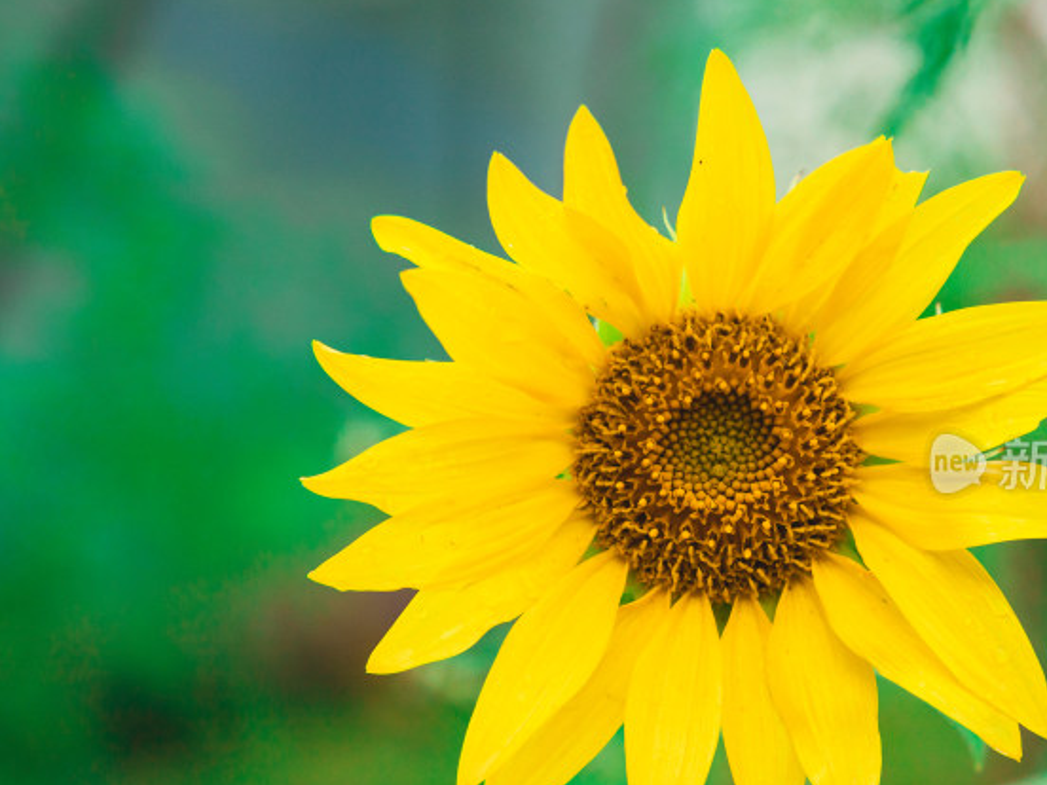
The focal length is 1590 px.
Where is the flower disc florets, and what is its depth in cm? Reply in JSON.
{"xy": [717, 457], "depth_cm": 29.8}
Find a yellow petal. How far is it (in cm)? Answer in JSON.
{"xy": [757, 744], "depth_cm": 26.5}
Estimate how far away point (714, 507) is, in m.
0.291
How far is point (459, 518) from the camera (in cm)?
27.3
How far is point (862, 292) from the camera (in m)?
0.268
